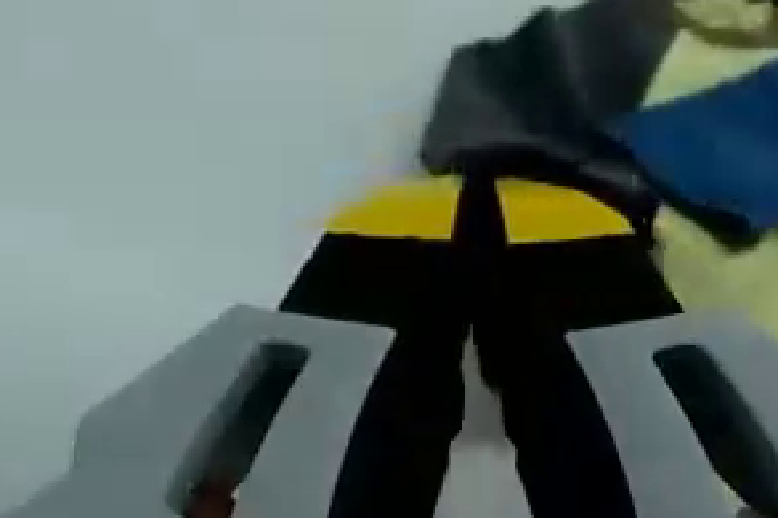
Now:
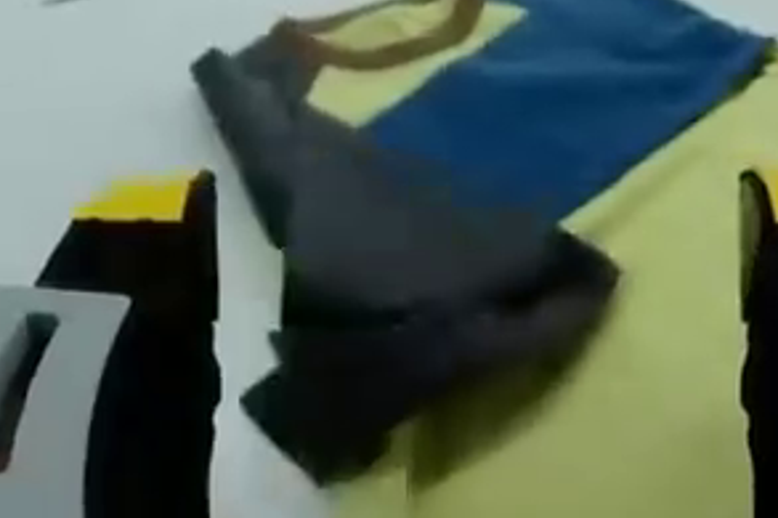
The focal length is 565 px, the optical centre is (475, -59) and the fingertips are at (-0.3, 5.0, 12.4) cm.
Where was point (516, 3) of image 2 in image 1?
out of view
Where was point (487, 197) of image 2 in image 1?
[771, 178]
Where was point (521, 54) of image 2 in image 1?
out of view
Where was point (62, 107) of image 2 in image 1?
out of view
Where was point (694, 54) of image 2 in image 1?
out of view
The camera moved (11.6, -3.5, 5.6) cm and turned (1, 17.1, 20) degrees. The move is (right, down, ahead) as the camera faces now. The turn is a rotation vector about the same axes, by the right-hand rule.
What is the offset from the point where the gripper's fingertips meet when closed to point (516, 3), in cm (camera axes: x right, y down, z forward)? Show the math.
Match in image 1: out of view, so can't triangulate
Estimated depth ≈ 35.1 cm
Right of the camera = (x − centre x) × depth ÷ focal length = (516 − 475) × 35.1 ÷ 565 = 2.5 cm
Down from the camera = (y − centre y) × depth ÷ focal length = (3 − (-59)) × 35.1 ÷ 565 = 3.9 cm
Offset = (right, down, depth) − fingertips = (2.5, 3.9, 35.1) − (-0.3, 5.0, 12.4) = (2.8, -1.1, 22.7) cm
Would closing now pinch that exact spot? no
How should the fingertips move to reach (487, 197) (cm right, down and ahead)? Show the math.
Match in image 1: (771, 178)
Lens distortion: too large to triangulate
Estimated depth ≈ 21.6 cm
Right of the camera ≈ 0.5 cm
Down from the camera ≈ 10.6 cm
Offset = (right, down, depth) − fingertips = (0.5, 10.6, 21.6) − (-0.3, 5.0, 12.4) = (0.8, 5.6, 9.2) cm
Would closing now pinch that exact spot? no
